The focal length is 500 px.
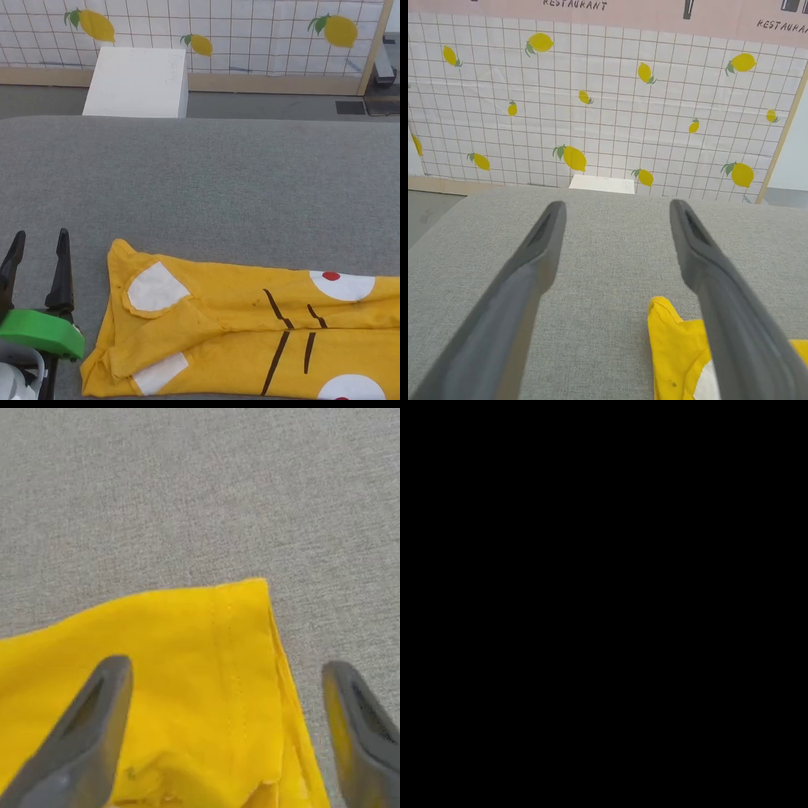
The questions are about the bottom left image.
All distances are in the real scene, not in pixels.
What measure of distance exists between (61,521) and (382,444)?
0.150 m

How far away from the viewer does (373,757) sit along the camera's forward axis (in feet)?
0.261

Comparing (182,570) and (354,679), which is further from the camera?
(182,570)

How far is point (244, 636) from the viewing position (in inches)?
6.24

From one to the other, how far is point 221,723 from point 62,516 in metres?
0.134

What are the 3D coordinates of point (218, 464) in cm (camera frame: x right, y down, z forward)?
(1.0, -6.7, 23.4)

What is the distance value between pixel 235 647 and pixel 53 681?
0.204 feet

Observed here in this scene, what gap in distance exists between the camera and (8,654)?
167 millimetres

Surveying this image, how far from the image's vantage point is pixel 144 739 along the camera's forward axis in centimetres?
14.9

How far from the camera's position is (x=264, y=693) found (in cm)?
15.2

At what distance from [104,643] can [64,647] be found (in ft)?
0.045

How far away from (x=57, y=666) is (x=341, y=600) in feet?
0.335

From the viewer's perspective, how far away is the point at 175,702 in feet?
0.511

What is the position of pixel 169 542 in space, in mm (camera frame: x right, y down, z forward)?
(-12, -27, 211)

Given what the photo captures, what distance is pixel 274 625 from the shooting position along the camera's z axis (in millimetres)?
162

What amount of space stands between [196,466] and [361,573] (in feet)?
0.319

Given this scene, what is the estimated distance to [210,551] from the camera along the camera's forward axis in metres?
0.204

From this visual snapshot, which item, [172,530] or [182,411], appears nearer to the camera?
[172,530]

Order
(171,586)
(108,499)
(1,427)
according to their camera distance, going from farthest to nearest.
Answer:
(1,427) > (108,499) > (171,586)

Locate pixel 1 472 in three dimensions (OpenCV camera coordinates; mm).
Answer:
(-105, -72, 268)

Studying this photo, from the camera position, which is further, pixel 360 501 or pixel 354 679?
pixel 360 501

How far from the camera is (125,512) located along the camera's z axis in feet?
0.745

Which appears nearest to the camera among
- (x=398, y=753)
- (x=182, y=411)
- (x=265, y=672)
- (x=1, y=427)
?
(x=398, y=753)
